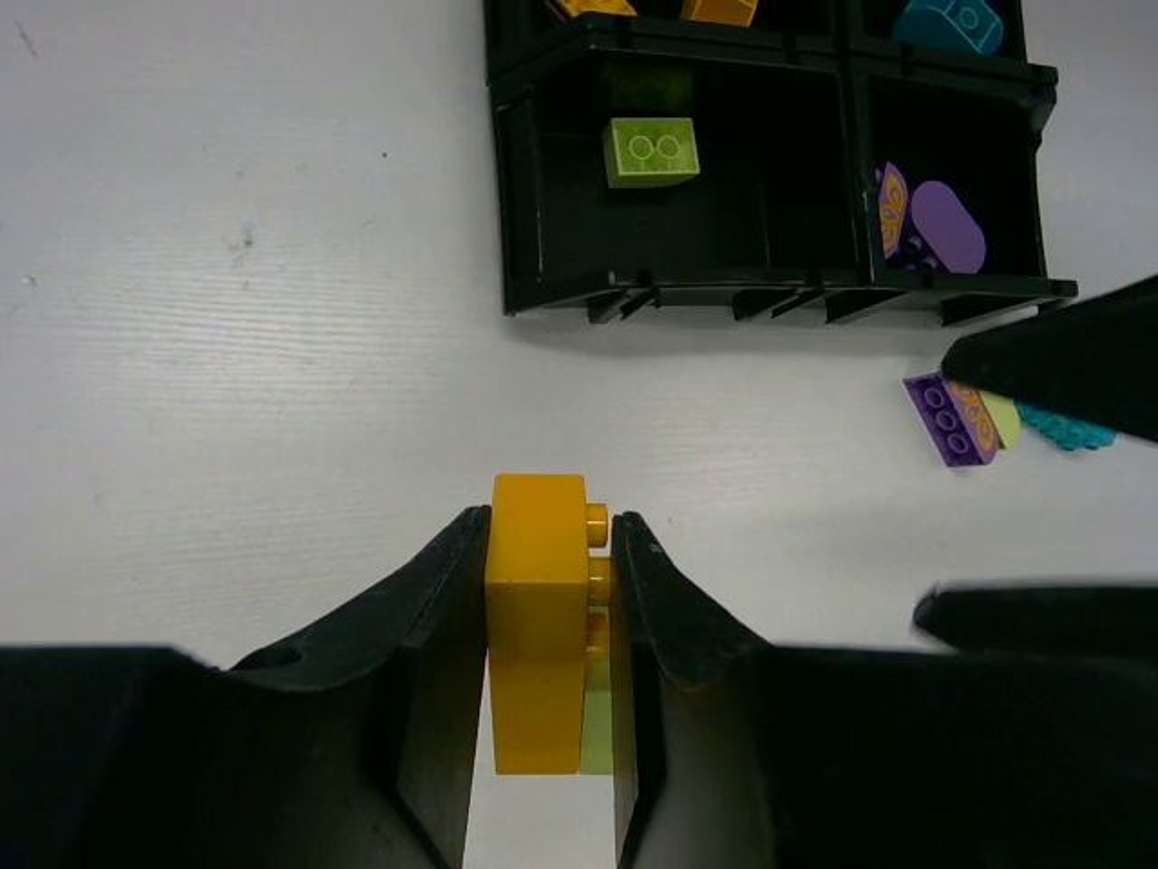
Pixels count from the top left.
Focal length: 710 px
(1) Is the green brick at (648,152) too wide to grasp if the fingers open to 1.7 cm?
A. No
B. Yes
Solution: B
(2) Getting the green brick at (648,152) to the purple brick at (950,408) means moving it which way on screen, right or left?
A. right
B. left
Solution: A
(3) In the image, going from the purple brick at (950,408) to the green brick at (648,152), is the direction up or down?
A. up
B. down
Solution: A
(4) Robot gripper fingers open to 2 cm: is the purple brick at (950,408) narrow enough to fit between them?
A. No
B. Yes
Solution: A
